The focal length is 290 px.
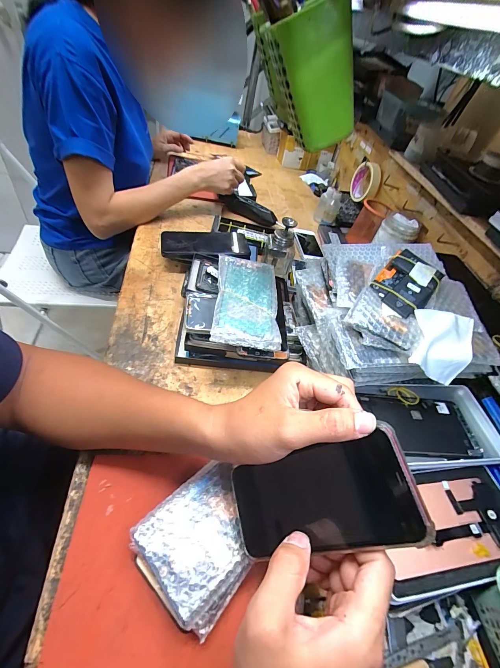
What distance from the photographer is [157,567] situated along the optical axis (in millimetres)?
242

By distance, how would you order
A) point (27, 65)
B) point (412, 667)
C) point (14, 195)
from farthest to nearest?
point (14, 195) > point (27, 65) > point (412, 667)

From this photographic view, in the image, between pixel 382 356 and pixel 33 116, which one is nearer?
pixel 382 356

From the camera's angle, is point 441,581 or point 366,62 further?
point 366,62

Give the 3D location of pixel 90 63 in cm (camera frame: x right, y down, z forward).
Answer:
(-24.1, -40.9, 44.4)

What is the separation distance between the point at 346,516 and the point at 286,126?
3.314 ft

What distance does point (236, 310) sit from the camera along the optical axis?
38.9 centimetres

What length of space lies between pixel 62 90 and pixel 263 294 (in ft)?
1.422

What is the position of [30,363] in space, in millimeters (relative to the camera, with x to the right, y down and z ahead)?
(-225, 30, 301)

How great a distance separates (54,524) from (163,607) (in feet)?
0.705

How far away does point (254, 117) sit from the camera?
53.35 inches

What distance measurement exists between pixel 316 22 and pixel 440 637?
0.562m

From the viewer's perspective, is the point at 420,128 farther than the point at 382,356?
Yes

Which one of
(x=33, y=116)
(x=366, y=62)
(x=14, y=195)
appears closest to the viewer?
(x=33, y=116)

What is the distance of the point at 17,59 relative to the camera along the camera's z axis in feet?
3.285

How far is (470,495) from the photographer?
324 mm

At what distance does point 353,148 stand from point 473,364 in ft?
2.463

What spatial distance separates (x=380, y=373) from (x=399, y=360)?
2.4cm

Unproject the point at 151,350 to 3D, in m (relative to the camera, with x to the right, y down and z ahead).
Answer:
(-0.140, 0.024, 0.417)

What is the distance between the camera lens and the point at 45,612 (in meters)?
0.237

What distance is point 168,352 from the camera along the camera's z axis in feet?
1.388

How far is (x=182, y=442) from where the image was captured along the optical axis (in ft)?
0.831

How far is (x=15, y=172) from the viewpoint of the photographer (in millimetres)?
1088
